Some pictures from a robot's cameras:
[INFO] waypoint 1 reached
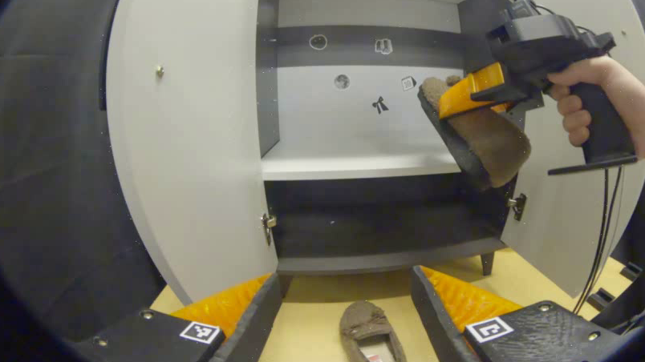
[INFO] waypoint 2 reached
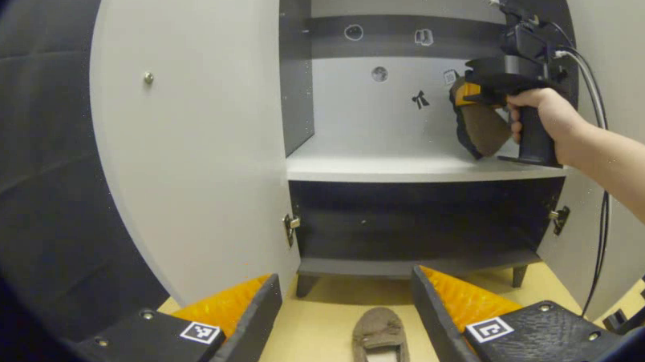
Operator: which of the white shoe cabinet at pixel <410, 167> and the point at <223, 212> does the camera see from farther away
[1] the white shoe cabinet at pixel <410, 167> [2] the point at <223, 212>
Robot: 1
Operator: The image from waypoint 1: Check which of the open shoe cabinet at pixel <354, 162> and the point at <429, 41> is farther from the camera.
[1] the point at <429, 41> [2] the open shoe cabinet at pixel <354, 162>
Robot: 1
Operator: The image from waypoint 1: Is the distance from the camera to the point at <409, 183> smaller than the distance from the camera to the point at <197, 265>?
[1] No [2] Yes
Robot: 1
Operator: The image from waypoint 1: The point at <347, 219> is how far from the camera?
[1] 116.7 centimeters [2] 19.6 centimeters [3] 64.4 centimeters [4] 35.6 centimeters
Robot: 3
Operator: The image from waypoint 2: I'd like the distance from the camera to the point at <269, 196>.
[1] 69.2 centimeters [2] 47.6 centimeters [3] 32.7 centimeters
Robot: 3
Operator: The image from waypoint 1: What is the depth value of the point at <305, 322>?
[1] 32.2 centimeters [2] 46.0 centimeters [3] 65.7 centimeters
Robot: 2
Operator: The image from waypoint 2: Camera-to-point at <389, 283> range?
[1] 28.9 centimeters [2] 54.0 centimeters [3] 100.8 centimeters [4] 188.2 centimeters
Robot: 2
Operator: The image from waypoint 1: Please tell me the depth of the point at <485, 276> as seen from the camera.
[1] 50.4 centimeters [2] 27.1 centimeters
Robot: 1
